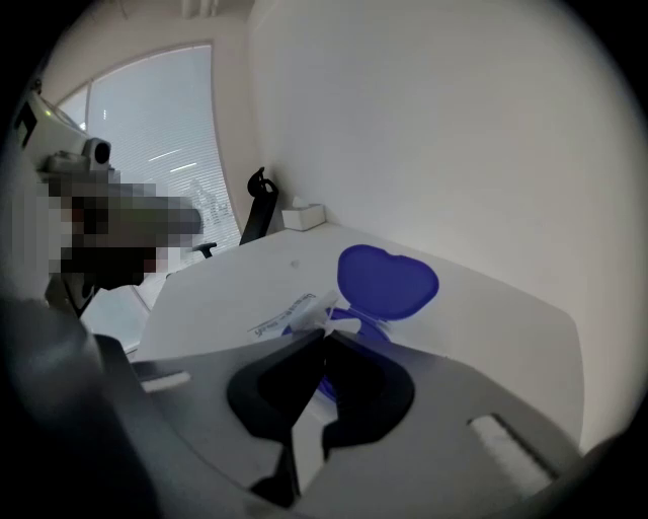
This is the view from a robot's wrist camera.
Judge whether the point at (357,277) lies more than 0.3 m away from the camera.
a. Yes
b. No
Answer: b.
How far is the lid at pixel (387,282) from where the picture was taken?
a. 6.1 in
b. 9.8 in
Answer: a.
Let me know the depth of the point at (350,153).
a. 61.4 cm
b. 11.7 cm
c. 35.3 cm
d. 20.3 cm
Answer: c.
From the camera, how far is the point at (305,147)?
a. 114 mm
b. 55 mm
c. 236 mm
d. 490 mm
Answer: d.
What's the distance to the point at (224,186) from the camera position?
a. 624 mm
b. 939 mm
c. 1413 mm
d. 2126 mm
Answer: b.
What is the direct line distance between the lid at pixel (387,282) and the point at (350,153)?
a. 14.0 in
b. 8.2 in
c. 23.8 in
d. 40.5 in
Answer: a.
